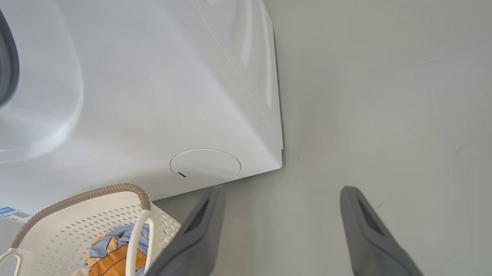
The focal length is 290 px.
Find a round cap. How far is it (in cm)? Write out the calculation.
Position in the image: (205, 165)
Edge pixels: (170, 167), (240, 167)
Size in pixels = 240 - 170 = 70 px
Physical size ≈ 10.8 cm
Depth = focal length · physical size / size in pixels = 290 · 10.8 / 70 = 44.7 cm
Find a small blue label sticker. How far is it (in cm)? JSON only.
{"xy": [3, 210], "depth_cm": 52.4}
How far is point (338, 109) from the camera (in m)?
0.504
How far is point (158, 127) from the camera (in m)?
0.367
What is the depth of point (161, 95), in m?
0.321
